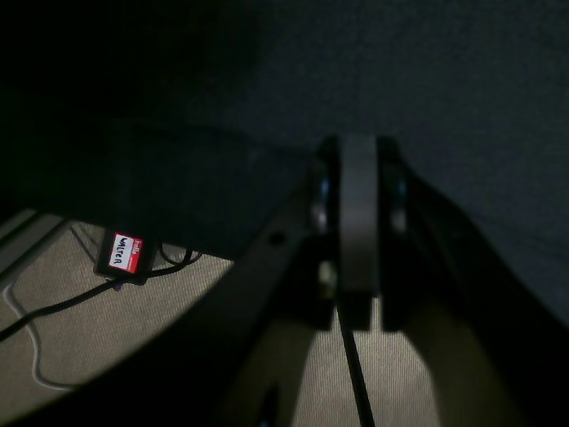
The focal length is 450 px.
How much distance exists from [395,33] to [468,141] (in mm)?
57

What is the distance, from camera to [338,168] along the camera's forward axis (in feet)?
0.317

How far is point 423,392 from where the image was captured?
112.6 centimetres

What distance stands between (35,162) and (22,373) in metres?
1.081

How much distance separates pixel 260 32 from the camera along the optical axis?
0.170 meters

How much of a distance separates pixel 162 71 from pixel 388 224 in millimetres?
121

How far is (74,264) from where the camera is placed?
98.1cm

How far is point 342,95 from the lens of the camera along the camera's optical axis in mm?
179

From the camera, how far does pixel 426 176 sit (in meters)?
0.192

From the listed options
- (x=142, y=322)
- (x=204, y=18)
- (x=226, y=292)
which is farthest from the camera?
(x=142, y=322)

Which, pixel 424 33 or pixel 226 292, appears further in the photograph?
pixel 424 33

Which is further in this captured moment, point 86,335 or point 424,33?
point 86,335

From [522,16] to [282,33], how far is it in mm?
98

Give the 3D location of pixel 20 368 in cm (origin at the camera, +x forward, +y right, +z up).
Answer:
(109.0, -55.9, -33.4)

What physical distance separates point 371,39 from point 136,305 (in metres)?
0.955

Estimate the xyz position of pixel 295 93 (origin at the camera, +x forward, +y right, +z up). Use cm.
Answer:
(17.9, 0.5, 4.7)

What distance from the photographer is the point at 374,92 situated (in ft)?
0.585

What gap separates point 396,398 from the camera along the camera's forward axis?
113.0cm

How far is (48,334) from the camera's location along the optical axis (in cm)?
105.7

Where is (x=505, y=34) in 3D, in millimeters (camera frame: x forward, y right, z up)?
(169, 90, 74)

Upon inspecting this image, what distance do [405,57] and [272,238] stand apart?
0.404 feet

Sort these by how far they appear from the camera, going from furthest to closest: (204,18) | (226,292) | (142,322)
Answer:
(142,322), (204,18), (226,292)

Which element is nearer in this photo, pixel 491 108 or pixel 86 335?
pixel 491 108
